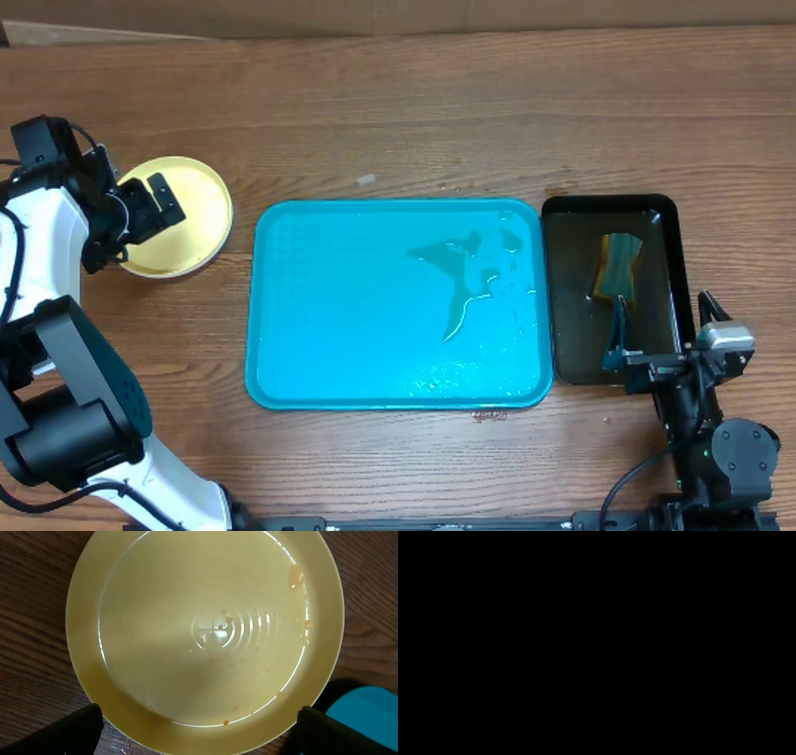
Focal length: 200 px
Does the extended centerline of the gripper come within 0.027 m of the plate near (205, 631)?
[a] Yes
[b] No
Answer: a
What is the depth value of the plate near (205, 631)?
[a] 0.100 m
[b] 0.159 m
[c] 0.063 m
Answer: b
